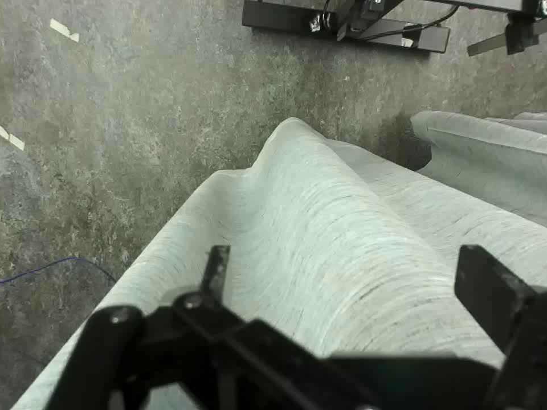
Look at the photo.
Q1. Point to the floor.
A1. <123, 114>

